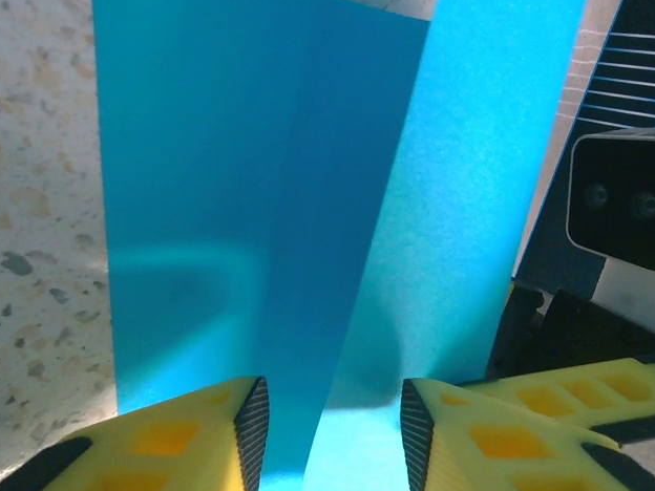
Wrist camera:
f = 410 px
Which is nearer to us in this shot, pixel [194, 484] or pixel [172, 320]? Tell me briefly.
Between pixel [172, 320] and pixel [194, 484], the nearer to the camera turns out to be pixel [194, 484].
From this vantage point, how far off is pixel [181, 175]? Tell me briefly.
Relative to the camera, pixel [181, 175] sits at a depth of 3.2 inches.
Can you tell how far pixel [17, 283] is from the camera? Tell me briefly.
The depth of pixel [17, 283] is 2.6 inches.
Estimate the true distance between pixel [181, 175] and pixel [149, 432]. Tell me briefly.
The segment joining pixel [181, 175] and pixel [149, 432] has a length of 1.9 inches.
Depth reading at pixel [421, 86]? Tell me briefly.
From where the picture was taken, pixel [421, 86] is about 3.0 inches away.
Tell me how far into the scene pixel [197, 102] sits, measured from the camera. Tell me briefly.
The depth of pixel [197, 102] is 3.1 inches.
